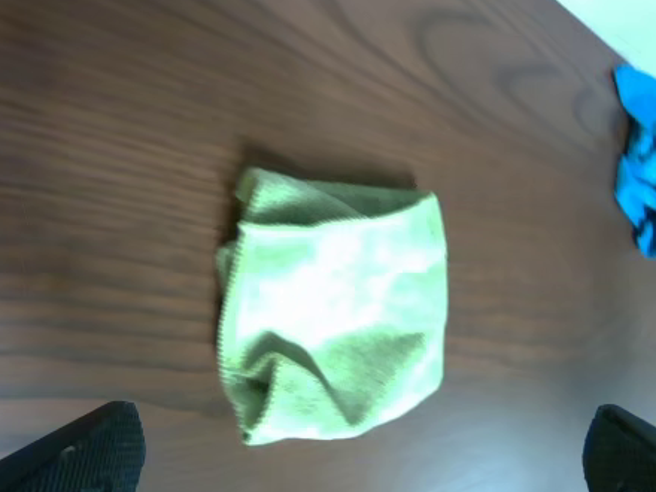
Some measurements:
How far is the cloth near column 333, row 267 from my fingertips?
The cloth near column 333, row 267 is 150 mm away.
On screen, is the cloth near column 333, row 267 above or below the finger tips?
In the picture, the cloth near column 333, row 267 is above the finger tips.
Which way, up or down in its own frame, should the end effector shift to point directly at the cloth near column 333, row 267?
It's down.
